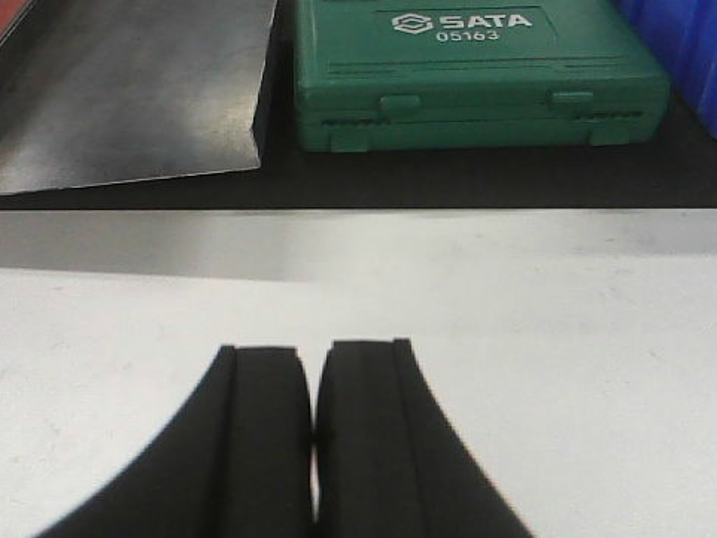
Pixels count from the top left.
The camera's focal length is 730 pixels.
Of the surface at [520, 482] and the surface at [620, 133], the one sitting further away is the surface at [620, 133].
Of the surface at [693, 97] and the surface at [398, 425], the one sitting further away is the surface at [693, 97].
Of the surface at [455, 40] and the surface at [242, 392], the one sitting further away is the surface at [455, 40].
